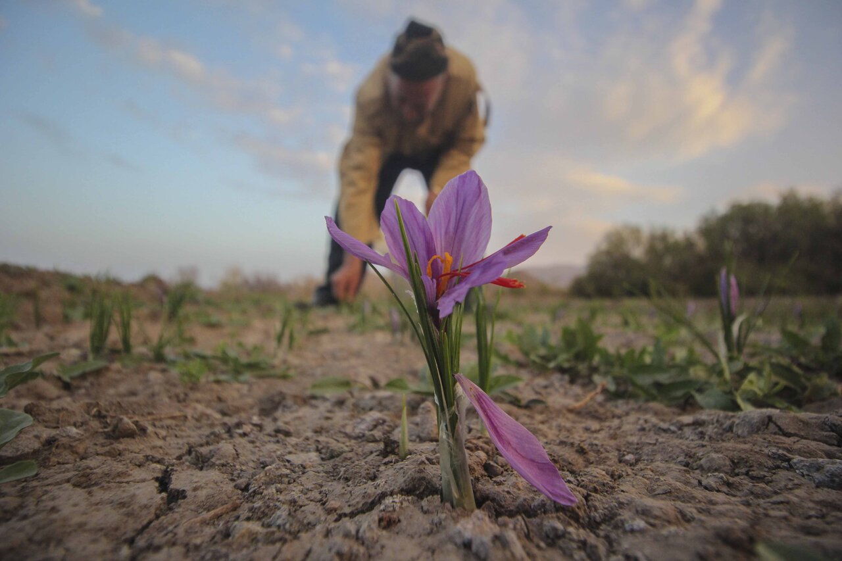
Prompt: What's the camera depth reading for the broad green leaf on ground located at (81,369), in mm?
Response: About 362 mm.

